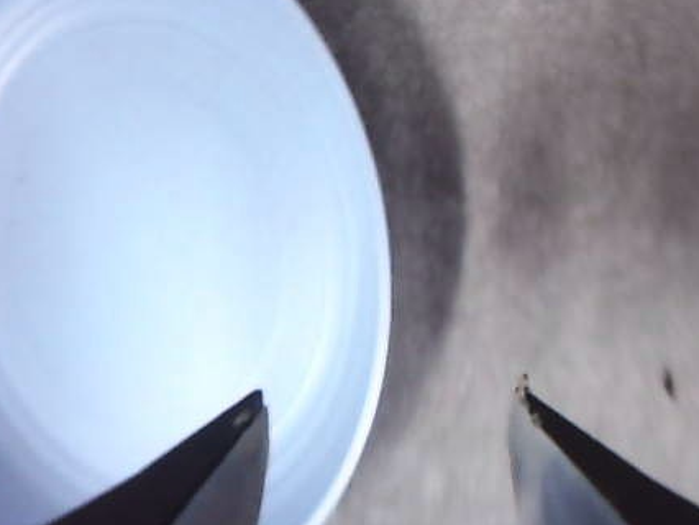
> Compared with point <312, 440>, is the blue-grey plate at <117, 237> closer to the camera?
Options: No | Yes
No
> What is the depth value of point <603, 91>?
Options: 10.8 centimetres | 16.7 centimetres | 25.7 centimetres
16.7 centimetres
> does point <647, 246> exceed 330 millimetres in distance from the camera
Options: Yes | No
No
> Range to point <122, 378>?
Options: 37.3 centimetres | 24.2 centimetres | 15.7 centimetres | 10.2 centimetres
24.2 centimetres
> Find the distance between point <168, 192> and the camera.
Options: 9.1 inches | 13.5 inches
9.1 inches
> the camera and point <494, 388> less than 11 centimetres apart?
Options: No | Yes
No
